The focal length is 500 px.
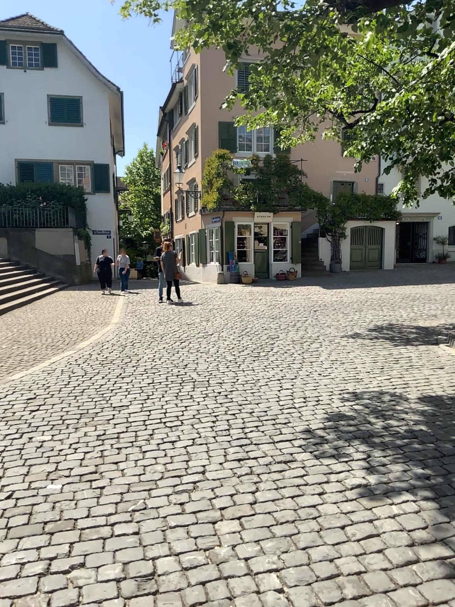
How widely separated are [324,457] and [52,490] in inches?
75.1

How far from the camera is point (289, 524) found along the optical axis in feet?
9.38

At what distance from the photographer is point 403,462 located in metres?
3.60

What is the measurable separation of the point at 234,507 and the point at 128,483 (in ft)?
2.63

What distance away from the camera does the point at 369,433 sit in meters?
4.06

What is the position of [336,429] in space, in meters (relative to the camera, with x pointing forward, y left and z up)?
(4.17, -0.89, -1.05)

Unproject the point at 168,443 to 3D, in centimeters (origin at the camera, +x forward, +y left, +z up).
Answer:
(405, 48, -114)

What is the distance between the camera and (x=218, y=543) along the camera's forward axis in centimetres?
269

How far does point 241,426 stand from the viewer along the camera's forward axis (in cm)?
430

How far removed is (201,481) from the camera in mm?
3396

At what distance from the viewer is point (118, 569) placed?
2.50m

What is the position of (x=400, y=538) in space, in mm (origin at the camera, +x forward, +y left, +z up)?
(2715, -926, -1273)

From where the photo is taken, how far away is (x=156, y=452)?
3.88m

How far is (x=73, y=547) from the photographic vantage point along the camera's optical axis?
2684 mm
